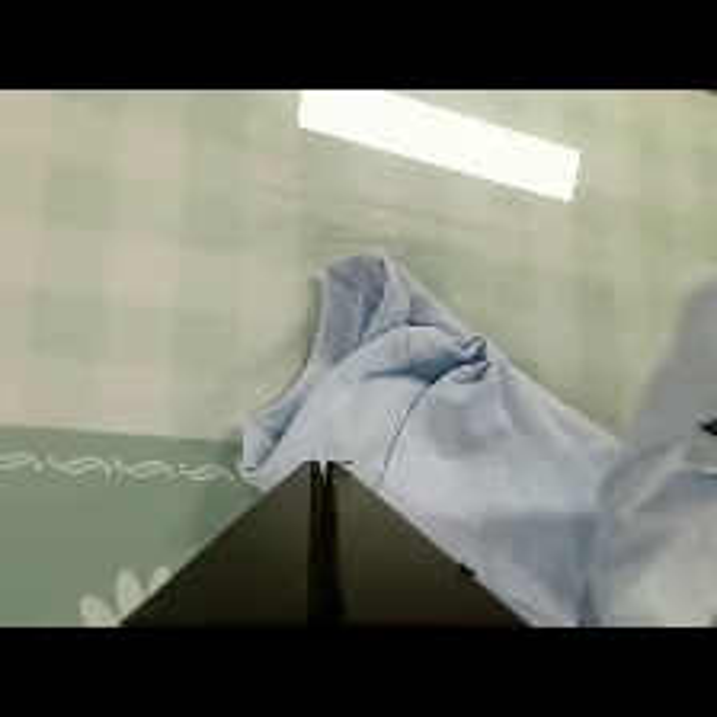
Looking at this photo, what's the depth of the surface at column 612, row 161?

The surface at column 612, row 161 appears at a camera distance of 647 mm.

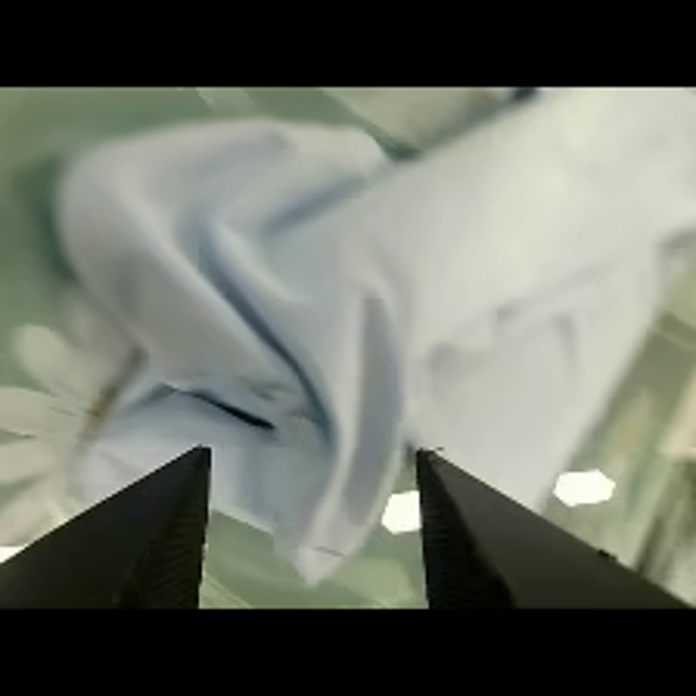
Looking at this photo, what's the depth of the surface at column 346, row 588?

The surface at column 346, row 588 appears at a camera distance of 397 mm.

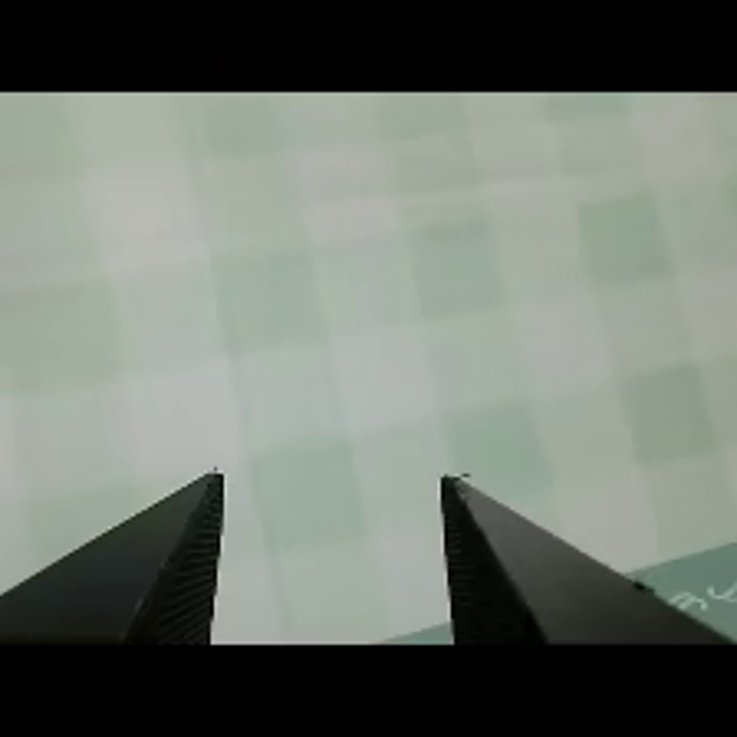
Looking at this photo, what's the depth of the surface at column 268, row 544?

The surface at column 268, row 544 appears at a camera distance of 286 mm.

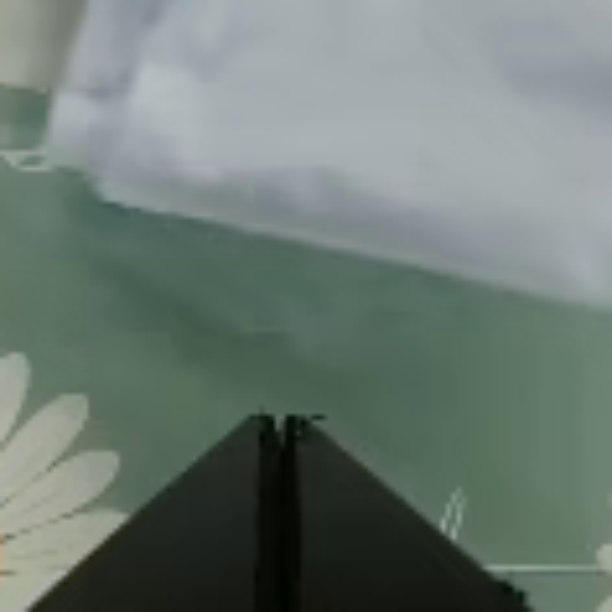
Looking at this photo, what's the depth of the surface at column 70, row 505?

The surface at column 70, row 505 appears at a camera distance of 350 mm.

